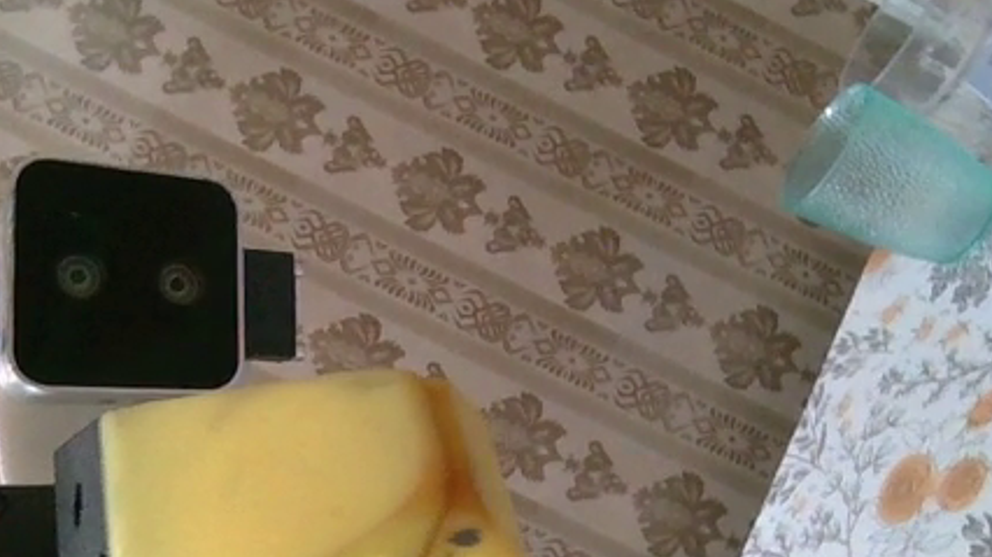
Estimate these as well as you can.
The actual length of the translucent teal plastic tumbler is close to 11.2cm.
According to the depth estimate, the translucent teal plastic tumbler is 47.8cm from the camera.
